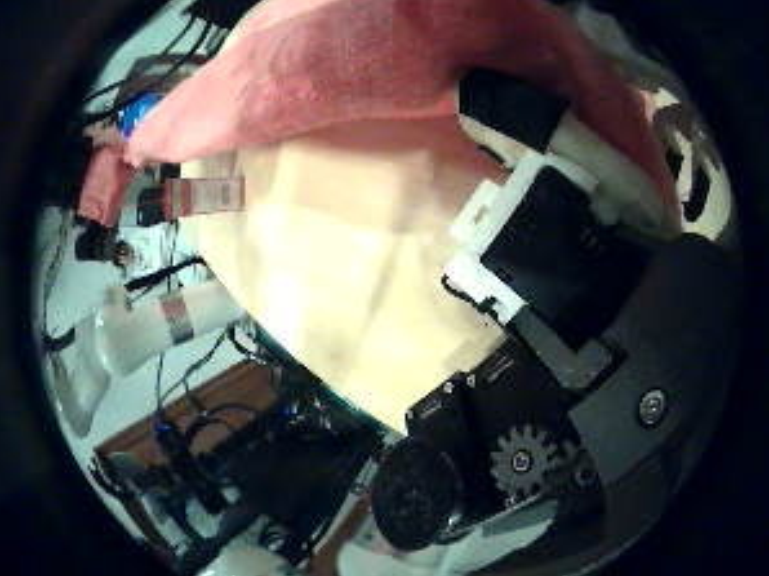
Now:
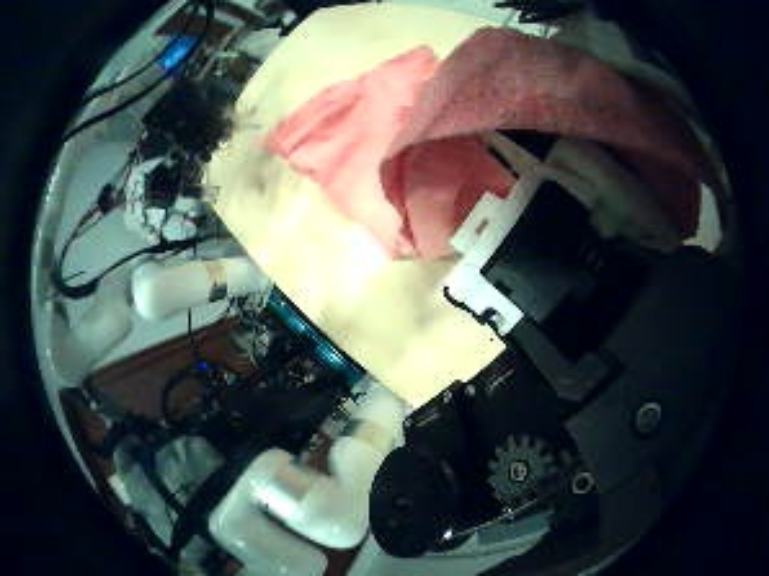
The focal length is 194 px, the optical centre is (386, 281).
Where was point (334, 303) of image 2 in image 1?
[301, 318]
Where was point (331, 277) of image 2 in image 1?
[285, 273]
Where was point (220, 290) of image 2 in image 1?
[186, 328]
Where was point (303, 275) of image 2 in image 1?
[257, 282]
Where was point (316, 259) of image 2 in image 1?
[262, 251]
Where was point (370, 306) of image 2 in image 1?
[355, 311]
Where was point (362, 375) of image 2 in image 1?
hidden
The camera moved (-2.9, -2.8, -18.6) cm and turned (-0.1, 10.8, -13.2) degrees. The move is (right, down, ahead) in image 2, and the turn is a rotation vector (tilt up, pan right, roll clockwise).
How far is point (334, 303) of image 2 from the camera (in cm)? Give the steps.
Match in image 1: (301, 318)
Lens distortion: small
Without the rotation = (301, 318) rotated by (0.1, -10.8, 13.2) degrees = (246, 295)
Shift in x = 246 - 334 = -88 px
Pixels from centre = 246 - 386 = -140 px
Depth = (focal length × move right - pixels from centre × move ahead) / shift = (194 × (-2.9) - (-140) × (-18.6)) / (-88) = (-562.6 - 2604) / (-88) = -3166.6 / (-88) = 36.0 cm
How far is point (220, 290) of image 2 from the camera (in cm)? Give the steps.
Match in image 1: (186, 328)
Lens distortion: too large to triangulate
Estimated depth ≈ 33.6 cm
